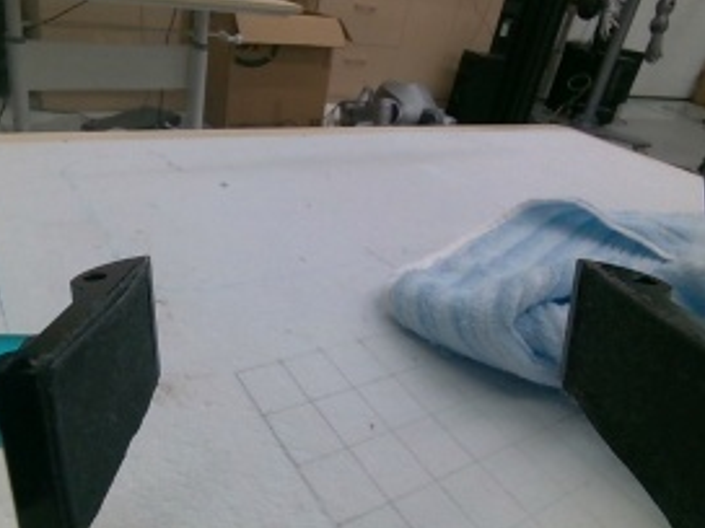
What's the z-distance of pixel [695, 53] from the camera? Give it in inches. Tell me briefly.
Measured from the camera, pixel [695, 53] is 171 inches away.

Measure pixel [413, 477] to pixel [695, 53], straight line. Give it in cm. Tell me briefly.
Pixel [695, 53] lies at a distance from pixel [413, 477] of about 512 centimeters.

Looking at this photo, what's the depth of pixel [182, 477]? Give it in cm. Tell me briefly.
From the viewpoint of this photo, pixel [182, 477] is 17 centimeters away.

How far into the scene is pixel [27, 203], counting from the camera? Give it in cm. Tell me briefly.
From the viewpoint of this photo, pixel [27, 203] is 30 centimeters away.

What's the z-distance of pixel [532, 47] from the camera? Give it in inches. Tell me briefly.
The camera sees pixel [532, 47] at a depth of 63 inches.

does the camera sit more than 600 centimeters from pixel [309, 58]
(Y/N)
N

